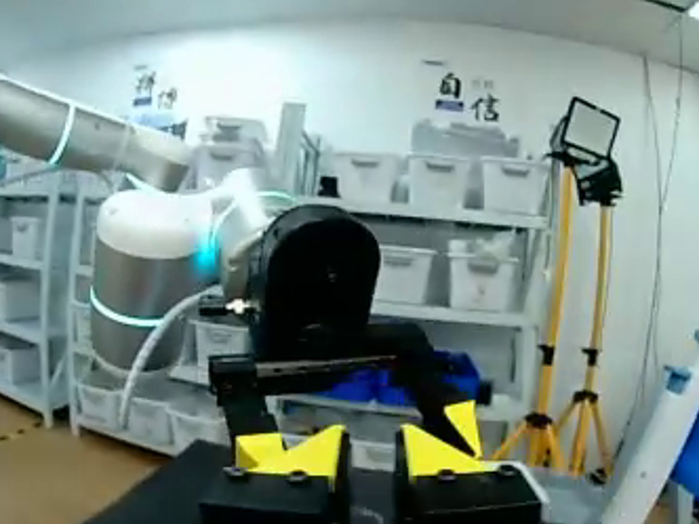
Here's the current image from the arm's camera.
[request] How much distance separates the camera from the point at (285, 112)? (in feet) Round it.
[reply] 6 feet
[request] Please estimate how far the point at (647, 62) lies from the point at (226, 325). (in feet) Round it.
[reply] 10 feet
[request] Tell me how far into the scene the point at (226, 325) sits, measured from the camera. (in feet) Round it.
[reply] 7 feet
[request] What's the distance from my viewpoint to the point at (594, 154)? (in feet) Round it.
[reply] 5 feet
